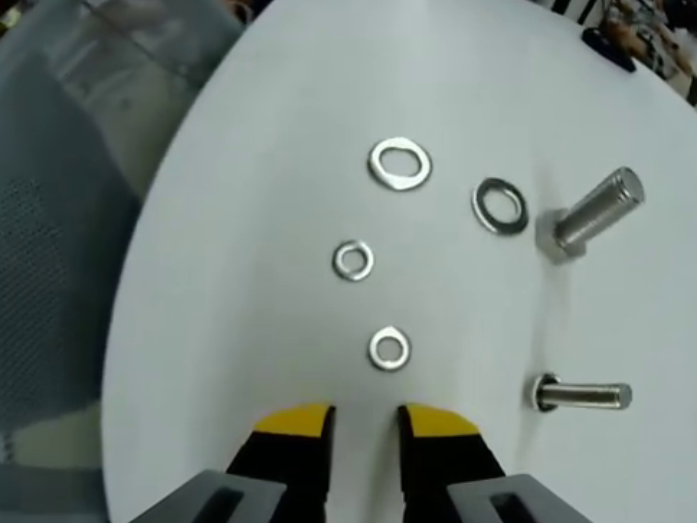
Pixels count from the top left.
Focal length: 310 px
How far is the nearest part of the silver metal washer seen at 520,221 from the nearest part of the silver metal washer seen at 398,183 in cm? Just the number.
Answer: 2.5
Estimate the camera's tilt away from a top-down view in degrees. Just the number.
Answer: 19
